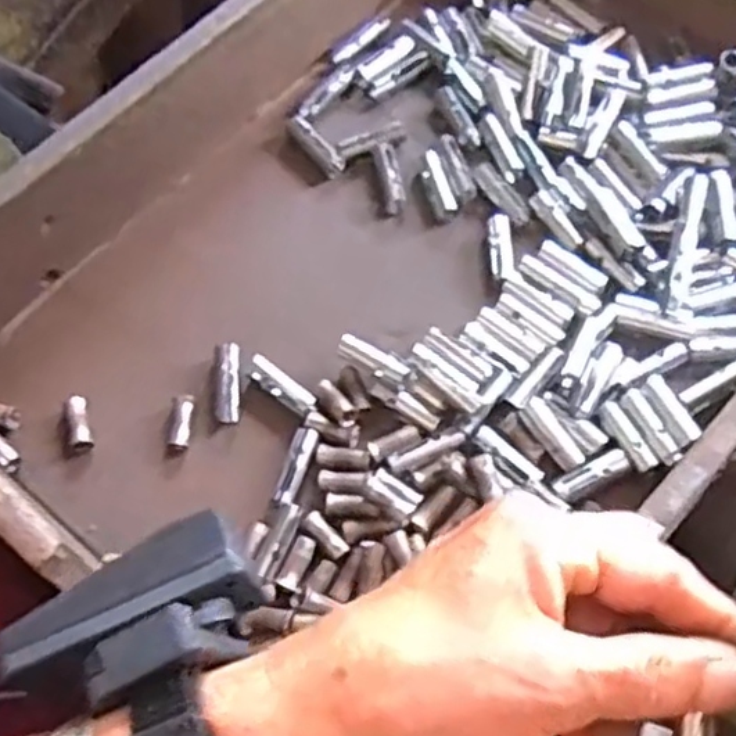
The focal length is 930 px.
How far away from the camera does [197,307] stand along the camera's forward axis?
1.568 feet

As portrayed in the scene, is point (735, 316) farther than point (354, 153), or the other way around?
point (354, 153)

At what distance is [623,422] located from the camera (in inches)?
16.80

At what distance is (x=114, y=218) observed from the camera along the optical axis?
0.499m

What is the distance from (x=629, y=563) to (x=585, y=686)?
41 millimetres

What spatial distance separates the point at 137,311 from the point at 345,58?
0.618 ft

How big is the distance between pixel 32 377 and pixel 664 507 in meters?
0.310

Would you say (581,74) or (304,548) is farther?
(581,74)

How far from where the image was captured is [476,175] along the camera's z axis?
505 millimetres

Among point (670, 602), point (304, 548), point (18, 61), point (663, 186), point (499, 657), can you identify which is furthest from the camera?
point (18, 61)

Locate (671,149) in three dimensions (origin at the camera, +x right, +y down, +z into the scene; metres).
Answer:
(0.162, -0.115, 0.496)

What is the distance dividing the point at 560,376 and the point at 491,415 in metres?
0.038

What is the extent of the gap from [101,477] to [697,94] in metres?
0.364

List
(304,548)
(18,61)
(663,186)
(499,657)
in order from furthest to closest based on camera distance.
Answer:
1. (18,61)
2. (663,186)
3. (304,548)
4. (499,657)

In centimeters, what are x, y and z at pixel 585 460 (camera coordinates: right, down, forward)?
(10.2, 4.4, 42.2)

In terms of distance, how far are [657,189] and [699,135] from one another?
43 mm

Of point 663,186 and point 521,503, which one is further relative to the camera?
point 663,186

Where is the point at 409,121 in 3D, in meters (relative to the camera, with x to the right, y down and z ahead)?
(0.025, -0.133, 0.528)

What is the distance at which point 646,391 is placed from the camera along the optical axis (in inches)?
17.09

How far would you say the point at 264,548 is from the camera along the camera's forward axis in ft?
1.380

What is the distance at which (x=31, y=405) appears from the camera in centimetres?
46.4

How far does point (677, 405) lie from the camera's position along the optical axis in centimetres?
42.9

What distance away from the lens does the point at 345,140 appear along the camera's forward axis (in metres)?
0.516
